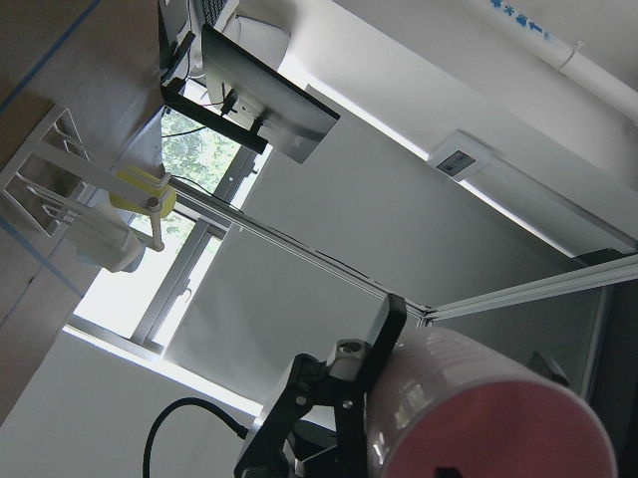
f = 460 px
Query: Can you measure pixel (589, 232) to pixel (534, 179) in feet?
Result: 1.7 feet.
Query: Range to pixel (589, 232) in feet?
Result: 9.1 feet.
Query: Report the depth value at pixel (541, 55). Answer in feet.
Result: 7.4 feet.
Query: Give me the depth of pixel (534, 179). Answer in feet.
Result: 8.6 feet.
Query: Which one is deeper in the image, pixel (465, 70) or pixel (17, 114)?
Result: Pixel (465, 70).
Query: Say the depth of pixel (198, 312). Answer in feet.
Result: 7.9 feet.
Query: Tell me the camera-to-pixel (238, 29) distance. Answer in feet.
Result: 7.5 feet.
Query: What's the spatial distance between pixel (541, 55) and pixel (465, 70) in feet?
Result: 1.3 feet.
